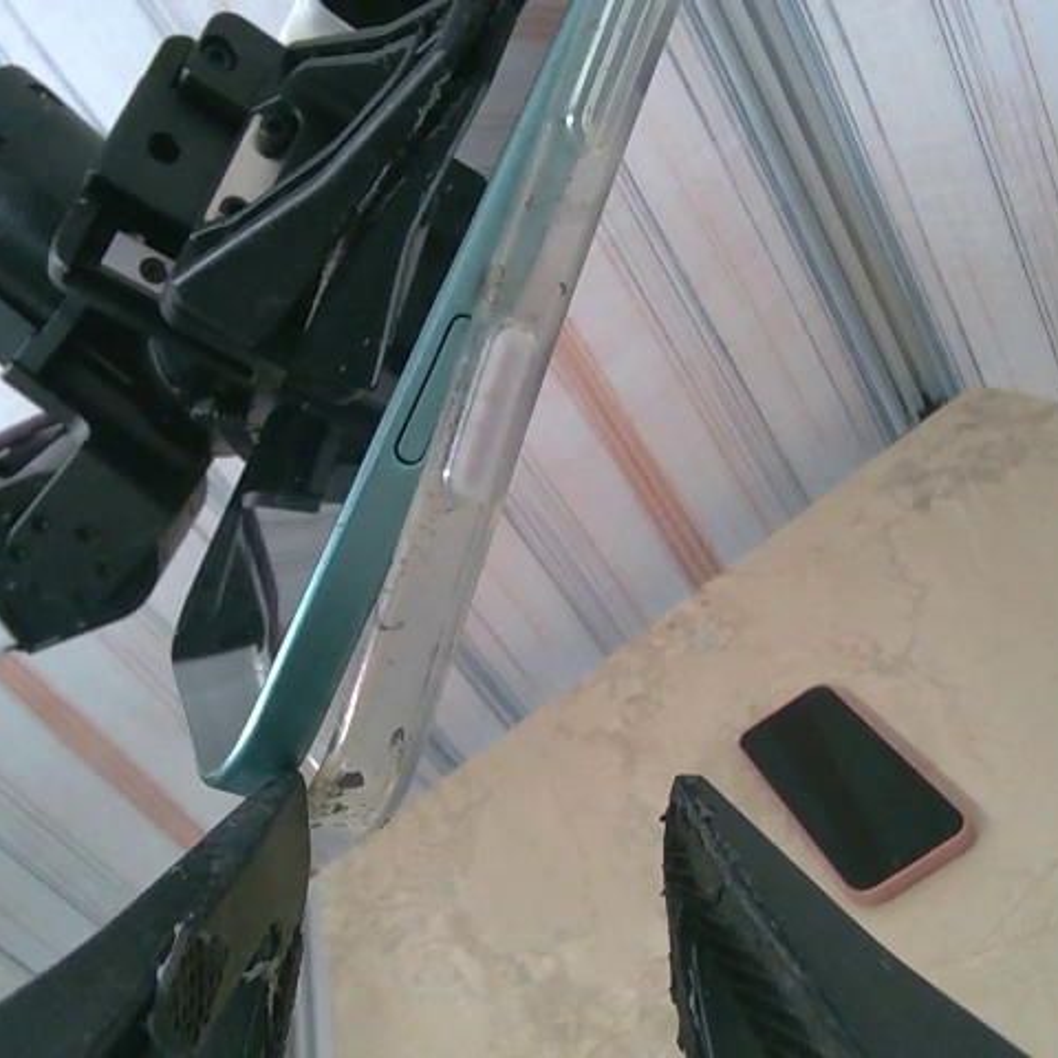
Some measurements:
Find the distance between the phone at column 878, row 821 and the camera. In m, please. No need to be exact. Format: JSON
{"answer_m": 0.46}
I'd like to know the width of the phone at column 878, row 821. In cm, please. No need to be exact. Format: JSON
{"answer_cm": 7}
